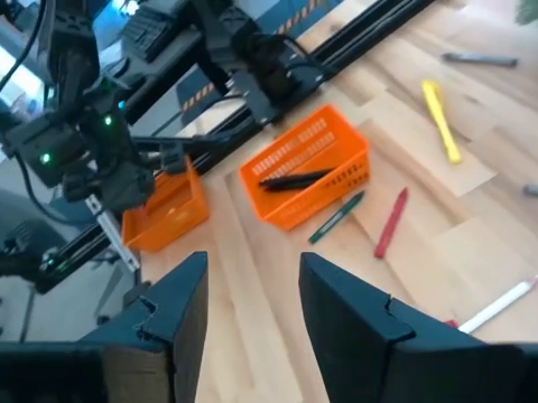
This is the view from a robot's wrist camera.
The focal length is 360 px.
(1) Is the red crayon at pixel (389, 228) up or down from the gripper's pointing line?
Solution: down
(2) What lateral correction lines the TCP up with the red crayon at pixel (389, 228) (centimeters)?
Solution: 16.8 cm to the right
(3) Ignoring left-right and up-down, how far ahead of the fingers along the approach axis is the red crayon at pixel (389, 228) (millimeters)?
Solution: 259 mm
